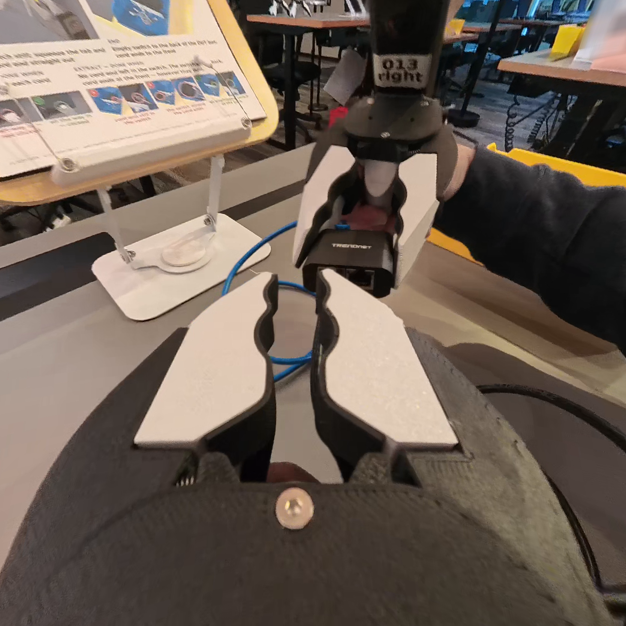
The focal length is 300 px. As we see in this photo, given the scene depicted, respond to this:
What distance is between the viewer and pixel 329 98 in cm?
384.0

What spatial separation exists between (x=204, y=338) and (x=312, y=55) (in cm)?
397.0

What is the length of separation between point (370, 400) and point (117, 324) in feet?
1.24

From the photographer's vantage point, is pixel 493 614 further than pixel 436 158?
No

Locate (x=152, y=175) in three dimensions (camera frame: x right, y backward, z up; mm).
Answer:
(-1205, -2153, 1032)

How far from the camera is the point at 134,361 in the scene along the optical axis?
321 mm

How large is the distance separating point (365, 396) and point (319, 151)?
0.21m

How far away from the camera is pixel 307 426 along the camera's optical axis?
0.941 feet

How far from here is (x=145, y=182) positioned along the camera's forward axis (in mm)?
1816

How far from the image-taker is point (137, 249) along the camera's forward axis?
444mm

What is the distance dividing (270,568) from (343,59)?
13.065 feet

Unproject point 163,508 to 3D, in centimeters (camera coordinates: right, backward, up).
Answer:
(-2.4, -4.9, -3.2)

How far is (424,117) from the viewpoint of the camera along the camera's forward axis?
219 mm

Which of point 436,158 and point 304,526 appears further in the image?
point 436,158

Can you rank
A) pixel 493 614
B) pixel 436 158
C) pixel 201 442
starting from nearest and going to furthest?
pixel 493 614 → pixel 201 442 → pixel 436 158

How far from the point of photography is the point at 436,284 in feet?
1.41

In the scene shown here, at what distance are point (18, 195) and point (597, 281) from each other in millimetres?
500

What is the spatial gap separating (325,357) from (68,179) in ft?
0.99

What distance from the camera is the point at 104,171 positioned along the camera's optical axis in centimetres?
26.6

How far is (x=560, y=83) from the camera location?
1.31 meters

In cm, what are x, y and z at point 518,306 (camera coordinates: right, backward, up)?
(26.6, -40.9, 0.9)

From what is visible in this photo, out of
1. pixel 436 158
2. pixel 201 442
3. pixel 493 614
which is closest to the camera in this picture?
pixel 493 614
